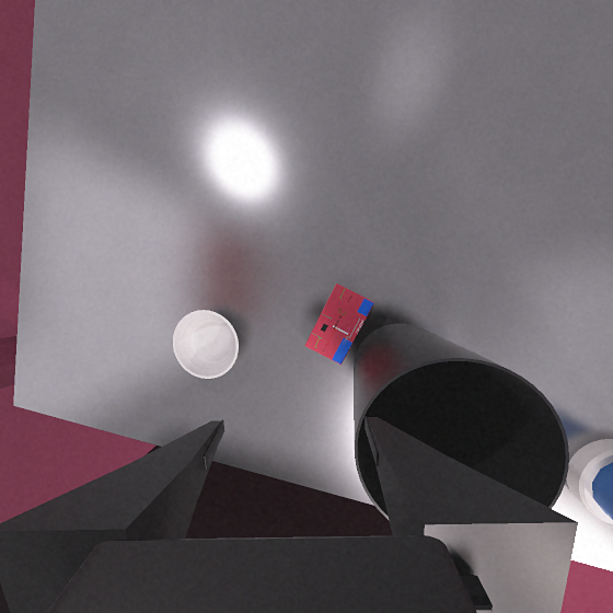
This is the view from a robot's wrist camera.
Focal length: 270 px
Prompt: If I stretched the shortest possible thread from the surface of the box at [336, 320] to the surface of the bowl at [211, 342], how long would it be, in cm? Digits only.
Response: 8.1

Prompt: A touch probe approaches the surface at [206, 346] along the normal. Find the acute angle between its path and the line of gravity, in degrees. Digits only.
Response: 0

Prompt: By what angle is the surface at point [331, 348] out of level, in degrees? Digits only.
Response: 0

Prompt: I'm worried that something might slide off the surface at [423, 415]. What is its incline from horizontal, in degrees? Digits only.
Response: 87

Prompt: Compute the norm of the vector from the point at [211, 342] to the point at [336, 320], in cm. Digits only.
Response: 16.8

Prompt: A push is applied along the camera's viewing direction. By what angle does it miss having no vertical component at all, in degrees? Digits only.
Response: 80

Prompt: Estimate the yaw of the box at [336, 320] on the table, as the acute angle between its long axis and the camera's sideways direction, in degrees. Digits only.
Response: 64

